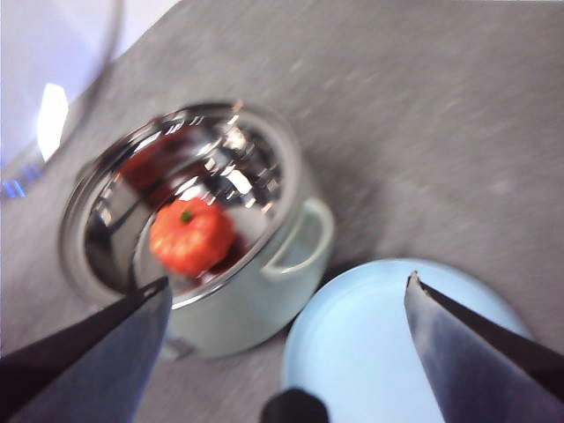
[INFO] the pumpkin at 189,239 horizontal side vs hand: Left.
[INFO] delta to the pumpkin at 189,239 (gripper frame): 0.090 m left; 0.083 m down; 0.213 m forward.
